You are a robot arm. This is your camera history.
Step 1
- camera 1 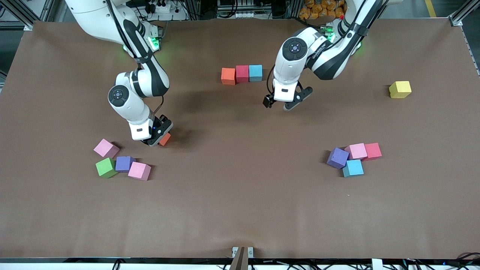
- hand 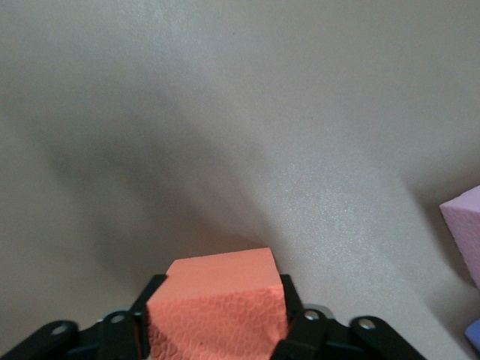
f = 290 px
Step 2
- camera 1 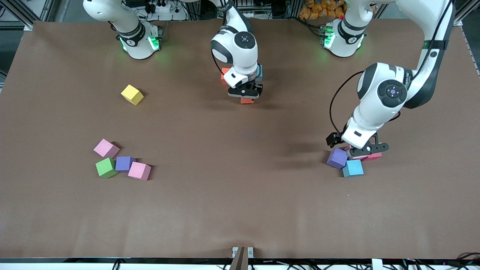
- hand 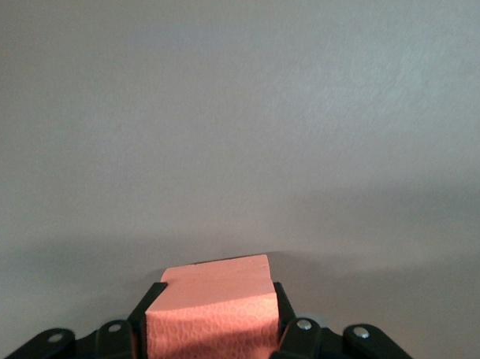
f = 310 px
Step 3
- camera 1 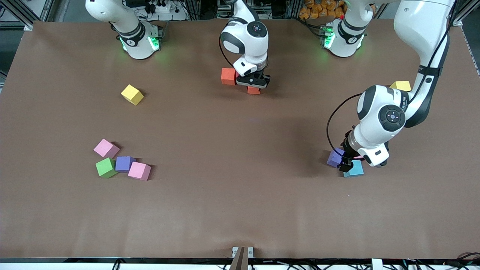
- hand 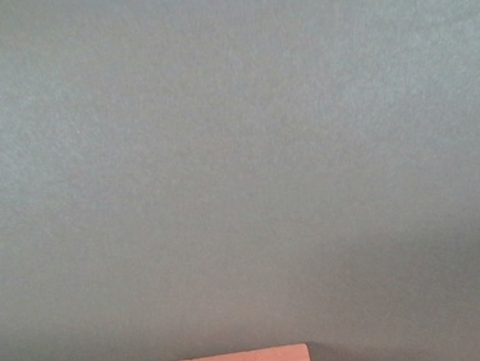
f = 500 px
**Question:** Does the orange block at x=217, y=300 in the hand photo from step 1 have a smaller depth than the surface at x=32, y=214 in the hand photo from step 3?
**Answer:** yes

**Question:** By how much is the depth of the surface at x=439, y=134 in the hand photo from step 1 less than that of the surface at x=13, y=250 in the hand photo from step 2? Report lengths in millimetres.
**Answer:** 29 mm

